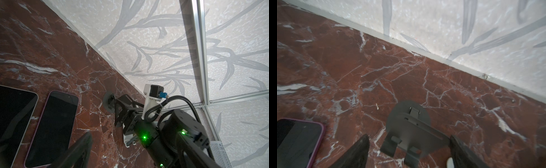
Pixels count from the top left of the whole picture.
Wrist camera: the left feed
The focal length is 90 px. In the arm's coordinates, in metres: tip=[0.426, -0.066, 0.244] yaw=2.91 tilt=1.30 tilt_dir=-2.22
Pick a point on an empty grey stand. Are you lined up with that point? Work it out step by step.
Empty grey stand: pixel (108, 101)
Going straight down, the gripper lands at: (43, 147)
Offset right in the image: about 0.152 m
Offset up in the image: about 0.155 m
Image right, in the arm's axes = (cos(yaw), sin(yaw)) = (cos(2.91), sin(2.91)) = (-0.973, 0.230)
Image up, in the arm's axes = (-sin(yaw), cos(yaw)) = (-0.230, -0.973)
Move = offset right * image right + offset up * image up = 0.152 * (-0.973, 0.230) + 0.155 * (-0.230, -0.973) = (-0.184, -0.116) m
Target = tip + move = (0.426, -0.066) + (-0.184, -0.116) = (0.242, -0.182) m
Distance to move = sqrt((-0.184)^2 + (-0.116)^2) = 0.218 m
Lined up (within 0.02 m)? 0.218 >= 0.02, so no
